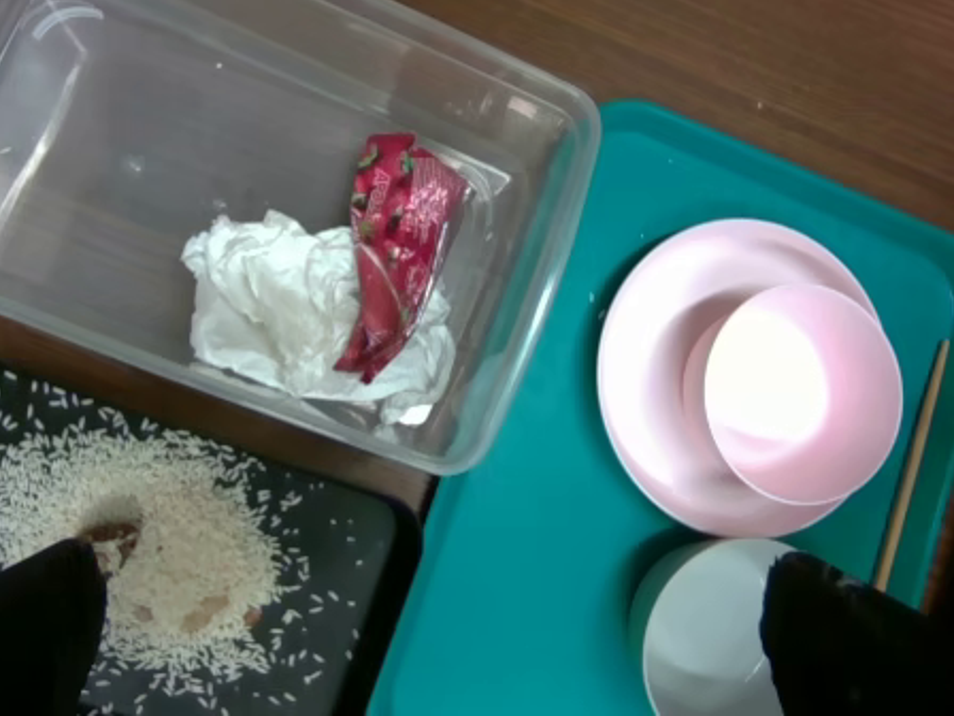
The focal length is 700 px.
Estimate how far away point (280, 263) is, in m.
0.34
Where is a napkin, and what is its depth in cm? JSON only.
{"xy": [275, 299], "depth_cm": 34.0}
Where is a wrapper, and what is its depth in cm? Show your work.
Location: (390, 248)
Edges: (341, 368), (423, 149)
Apparent size = √((423 - 341)² + (368 - 149)²) = 234 px
Actual size ≈ 12.2 cm
Depth = focal length · actual size / apparent size = 700 · 12.2 / 234 = 36.5 cm
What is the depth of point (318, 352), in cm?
34.2
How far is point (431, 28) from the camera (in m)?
0.31
